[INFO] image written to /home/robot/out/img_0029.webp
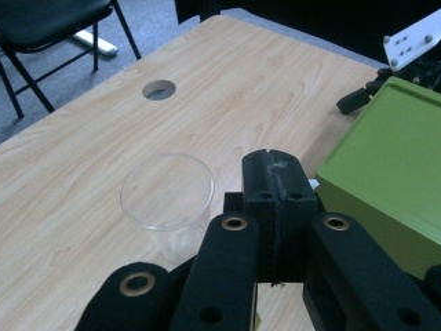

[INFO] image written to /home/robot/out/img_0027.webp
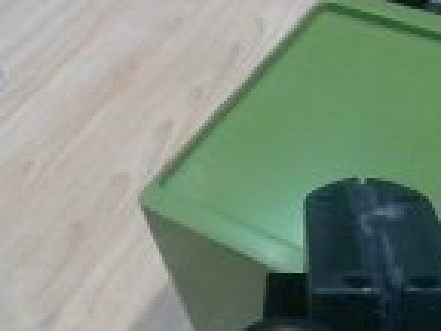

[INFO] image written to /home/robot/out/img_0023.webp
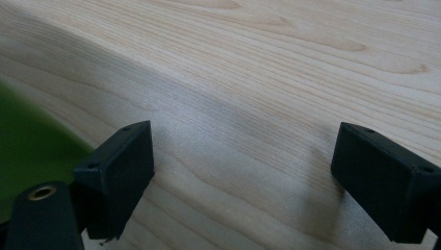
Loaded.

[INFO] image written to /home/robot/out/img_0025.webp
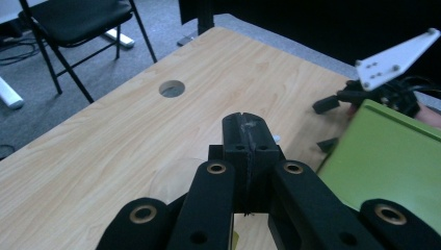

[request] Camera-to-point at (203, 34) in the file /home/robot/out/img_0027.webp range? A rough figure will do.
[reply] roughly 505 mm
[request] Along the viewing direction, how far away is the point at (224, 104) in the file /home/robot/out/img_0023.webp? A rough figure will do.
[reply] roughly 120 mm
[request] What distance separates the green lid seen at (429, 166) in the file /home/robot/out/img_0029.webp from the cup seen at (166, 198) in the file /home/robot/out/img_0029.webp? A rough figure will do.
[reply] roughly 206 mm
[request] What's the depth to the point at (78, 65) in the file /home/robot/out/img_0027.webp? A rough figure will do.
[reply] roughly 506 mm
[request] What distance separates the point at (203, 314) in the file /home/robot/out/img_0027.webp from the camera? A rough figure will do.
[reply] roughly 271 mm
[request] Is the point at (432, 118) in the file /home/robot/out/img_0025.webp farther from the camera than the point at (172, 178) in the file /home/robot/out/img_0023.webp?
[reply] yep
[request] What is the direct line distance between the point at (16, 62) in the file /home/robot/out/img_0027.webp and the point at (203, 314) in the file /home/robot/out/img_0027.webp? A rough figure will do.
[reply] roughly 318 mm
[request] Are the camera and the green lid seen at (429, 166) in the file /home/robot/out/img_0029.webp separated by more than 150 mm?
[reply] yep
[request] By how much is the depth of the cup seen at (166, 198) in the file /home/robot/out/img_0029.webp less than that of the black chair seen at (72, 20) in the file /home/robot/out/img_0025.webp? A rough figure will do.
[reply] 694 mm
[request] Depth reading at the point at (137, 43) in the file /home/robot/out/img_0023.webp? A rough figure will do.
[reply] roughly 141 mm
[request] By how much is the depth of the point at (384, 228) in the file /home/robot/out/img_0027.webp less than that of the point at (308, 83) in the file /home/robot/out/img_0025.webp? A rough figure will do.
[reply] 355 mm
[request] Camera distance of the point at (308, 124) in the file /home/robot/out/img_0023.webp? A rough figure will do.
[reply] roughly 114 mm
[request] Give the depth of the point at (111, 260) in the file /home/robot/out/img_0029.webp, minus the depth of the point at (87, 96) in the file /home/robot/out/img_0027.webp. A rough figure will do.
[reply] -183 mm
